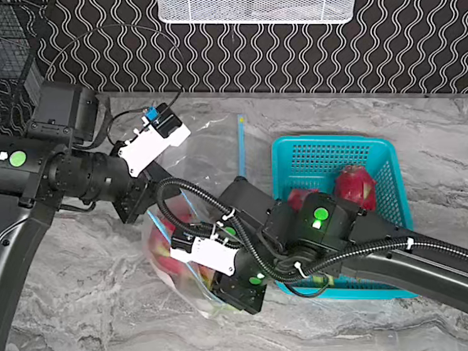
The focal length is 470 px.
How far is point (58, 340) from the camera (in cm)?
84.5
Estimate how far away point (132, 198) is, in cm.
57.5
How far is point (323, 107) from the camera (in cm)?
121.3
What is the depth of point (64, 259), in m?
0.95
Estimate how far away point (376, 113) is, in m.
1.20
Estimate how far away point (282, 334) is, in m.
0.86
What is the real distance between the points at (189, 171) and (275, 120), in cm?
26.1
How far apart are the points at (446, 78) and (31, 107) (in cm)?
110.2
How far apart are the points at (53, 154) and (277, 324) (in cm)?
57.4
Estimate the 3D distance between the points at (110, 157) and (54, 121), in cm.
9.5
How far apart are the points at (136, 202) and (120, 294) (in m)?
0.41
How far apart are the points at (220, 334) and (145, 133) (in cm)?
46.6
